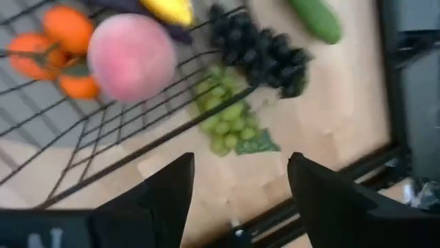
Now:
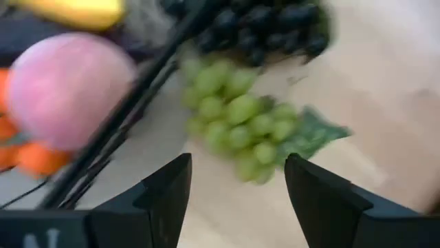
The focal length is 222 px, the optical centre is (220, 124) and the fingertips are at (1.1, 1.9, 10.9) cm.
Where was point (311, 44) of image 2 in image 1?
[288, 90]
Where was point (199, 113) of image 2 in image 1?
[206, 105]
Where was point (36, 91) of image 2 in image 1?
[120, 63]
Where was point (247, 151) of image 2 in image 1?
[221, 137]
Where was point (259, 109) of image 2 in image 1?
[240, 115]
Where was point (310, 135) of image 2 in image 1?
[261, 144]
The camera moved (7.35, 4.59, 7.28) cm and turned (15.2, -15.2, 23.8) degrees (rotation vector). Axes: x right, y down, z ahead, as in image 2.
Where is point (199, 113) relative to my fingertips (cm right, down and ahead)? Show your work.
In image 1: (206, 105)
Lens distortion: small
With the camera's turn undone = (206, 105) rotated by (-15.2, 15.2, -23.8) degrees = (270, 158)
Disparity in x = 270 − 199 = 71 px
Pixels from centre = 270 − 220 = 50 px
Depth = (focal length × move right − pixels from centre × move ahead) / disparity = (222 × 7.35 − 50 × 7.28) / 71 = (1631.7 − 364) / 71 = 1267.7 / 71 = 17.9 cm
Right of the camera = (x − centre x) × depth / focal length = (199 − 220) × 17.9 / 222 = -1.7 cm
Down from the camera = (y − centre y) × depth / focal length = (113 − 124) × 17.9 / 222 = -0.9 cm
Offset = (right, down, depth) − fingertips = (-1.7, -0.9, 17.9) − (1.1, 1.9, 10.9) = (-2.8, -2.8, 7.0) cm
Between the fingers? no
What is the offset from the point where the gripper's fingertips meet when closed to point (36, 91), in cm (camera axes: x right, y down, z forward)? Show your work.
In image 1: (120, 63)
Lens distortion: small
With the camera's turn undone = (120, 63) rotated by (-15.2, 15.2, -23.8) degrees = (182, 154)
Disparity in x = 182 − 36 = 146 px
Pixels from centre = 182 − 220 = -38 px
Depth = (focal length × move right − pixels from centre × move ahead) / disparity = (222 × 7.35 − (-38) × 7.28) / 146 = (1631.7 − (-276.64)) / 146 = 1908.34 / 146 = 13.1 cm
Right of the camera ≈ -11.1 cm
Down from the camera ≈ -2.0 cm
Offset = (right, down, depth) − fingertips = (-11.1, -2.0, 13.1) − (1.1, 1.9, 10.9) = (-12.2, -3.9, 2.2) cm
Between the fingers? no
